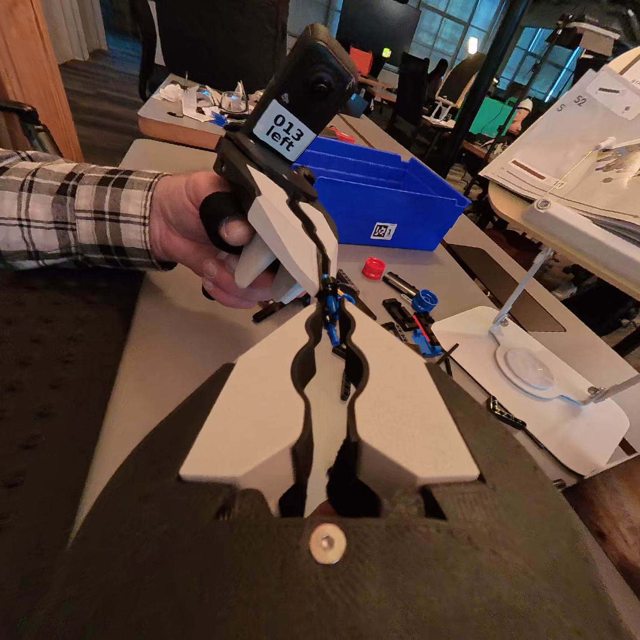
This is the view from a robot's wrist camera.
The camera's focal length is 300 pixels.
Q: distance between the surface at <622, 332> and the surface at <582, 27>? Reply in plain English.

As the crow flies, the surface at <622, 332> to the surface at <582, 27> is 1761 millimeters.

How far is the surface at <622, 332> from me, looking through this camera? Reply in plain English.

The z-distance from the camera to the surface at <622, 332> is 1938 millimeters.

How much farther off is the surface at <58, 85> than the surface at <620, 135>? Reply in plain English.

Relative to the camera, the surface at <58, 85> is deeper than the surface at <620, 135> by 308 millimeters.

The surface at <551, 196> and the surface at <582, 27>: which of them is farther from the lens? Reply in plain English.

Between the surface at <551, 196> and the surface at <582, 27>, the one lying at greater depth is the surface at <582, 27>.

